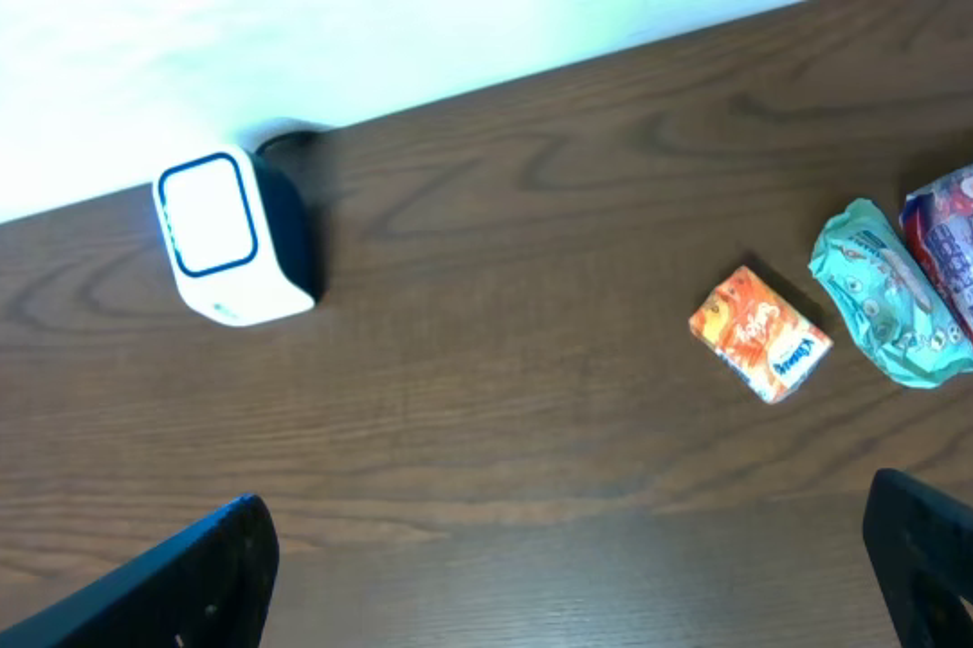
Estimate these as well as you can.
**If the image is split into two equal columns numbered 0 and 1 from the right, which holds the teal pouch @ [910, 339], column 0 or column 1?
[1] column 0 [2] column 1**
1

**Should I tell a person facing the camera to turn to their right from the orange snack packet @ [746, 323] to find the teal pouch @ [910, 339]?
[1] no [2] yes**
1

